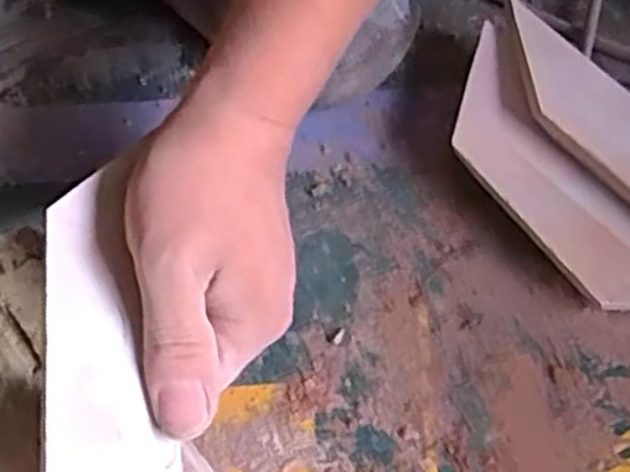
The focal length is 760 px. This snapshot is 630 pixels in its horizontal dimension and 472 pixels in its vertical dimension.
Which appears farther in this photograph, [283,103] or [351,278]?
[351,278]

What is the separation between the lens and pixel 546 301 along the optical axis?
33.5 cm

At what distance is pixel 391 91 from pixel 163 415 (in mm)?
205

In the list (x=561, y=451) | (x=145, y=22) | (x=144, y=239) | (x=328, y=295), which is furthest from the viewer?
(x=145, y=22)

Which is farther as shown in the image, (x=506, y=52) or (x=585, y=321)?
(x=506, y=52)

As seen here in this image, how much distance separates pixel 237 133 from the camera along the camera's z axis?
28.5 cm

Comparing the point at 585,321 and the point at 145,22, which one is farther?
the point at 145,22

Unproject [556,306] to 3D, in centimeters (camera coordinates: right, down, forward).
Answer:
(10.8, 3.2, 33.4)

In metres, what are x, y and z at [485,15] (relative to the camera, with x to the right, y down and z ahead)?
(0.092, -0.120, 0.401)

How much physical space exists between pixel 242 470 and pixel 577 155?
20.0 centimetres

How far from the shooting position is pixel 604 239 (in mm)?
326

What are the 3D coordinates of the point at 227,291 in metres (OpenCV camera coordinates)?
(-0.031, 0.020, 0.279)

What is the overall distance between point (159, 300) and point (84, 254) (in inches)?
1.46

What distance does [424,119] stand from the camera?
15.07 inches

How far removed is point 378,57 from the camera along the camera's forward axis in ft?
1.212

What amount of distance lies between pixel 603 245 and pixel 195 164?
0.586 feet

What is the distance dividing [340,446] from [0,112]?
0.253 meters

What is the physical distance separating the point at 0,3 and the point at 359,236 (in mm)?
258

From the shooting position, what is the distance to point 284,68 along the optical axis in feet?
0.940

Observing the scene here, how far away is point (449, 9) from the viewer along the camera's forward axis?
16.16 inches

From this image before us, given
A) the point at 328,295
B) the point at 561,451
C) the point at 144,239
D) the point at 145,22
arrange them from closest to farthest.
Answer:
the point at 144,239
the point at 561,451
the point at 328,295
the point at 145,22

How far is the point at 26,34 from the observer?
44.1 cm

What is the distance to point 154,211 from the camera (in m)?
0.269
